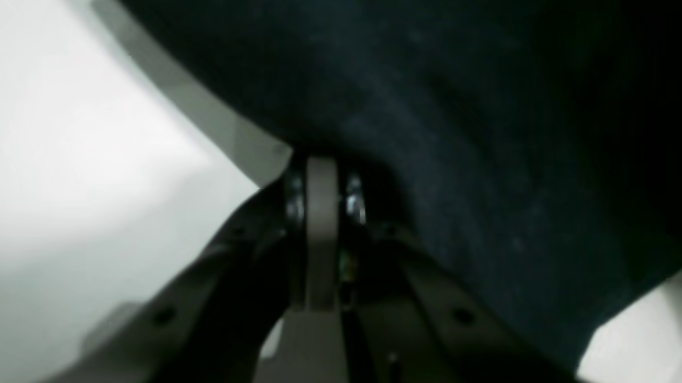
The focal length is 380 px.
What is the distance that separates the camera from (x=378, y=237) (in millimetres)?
89

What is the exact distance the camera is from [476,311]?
0.066 meters

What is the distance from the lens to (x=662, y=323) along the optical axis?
0.551ft

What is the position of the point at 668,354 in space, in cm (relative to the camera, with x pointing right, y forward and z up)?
(13.7, 16.8, -6.8)

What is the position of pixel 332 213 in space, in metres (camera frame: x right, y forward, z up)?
(-0.002, 0.096, -0.006)

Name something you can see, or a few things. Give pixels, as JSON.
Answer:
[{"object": "black cloth", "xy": [456, 62]}]

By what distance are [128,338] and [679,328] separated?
0.690 feet

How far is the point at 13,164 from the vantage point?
0.347ft

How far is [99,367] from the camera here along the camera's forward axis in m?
0.051

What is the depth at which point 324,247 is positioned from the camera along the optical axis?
0.316 ft

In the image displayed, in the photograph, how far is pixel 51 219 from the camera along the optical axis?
4.32 inches

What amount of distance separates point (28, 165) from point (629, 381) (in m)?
0.237

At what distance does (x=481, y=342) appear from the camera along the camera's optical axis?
59 mm

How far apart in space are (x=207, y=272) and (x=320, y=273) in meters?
0.034

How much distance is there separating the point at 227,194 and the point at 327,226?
45 millimetres
